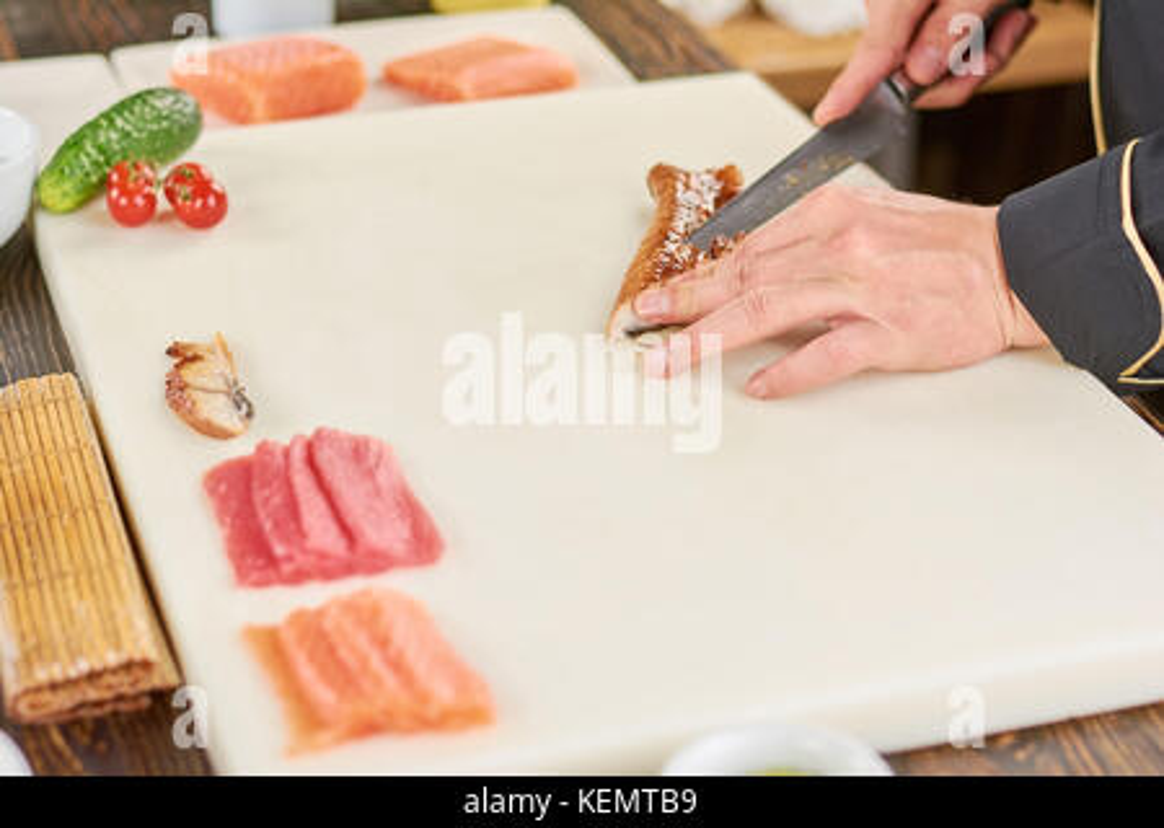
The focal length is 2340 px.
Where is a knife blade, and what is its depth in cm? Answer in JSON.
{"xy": [810, 166], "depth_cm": 115.6}
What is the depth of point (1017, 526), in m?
0.953
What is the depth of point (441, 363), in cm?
104.1
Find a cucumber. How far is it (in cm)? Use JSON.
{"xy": [120, 141], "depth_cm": 116.6}
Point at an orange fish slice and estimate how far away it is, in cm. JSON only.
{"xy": [275, 78], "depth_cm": 127.9}
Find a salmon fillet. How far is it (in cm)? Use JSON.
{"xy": [368, 671], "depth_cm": 86.1}
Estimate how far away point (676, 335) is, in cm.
104.1
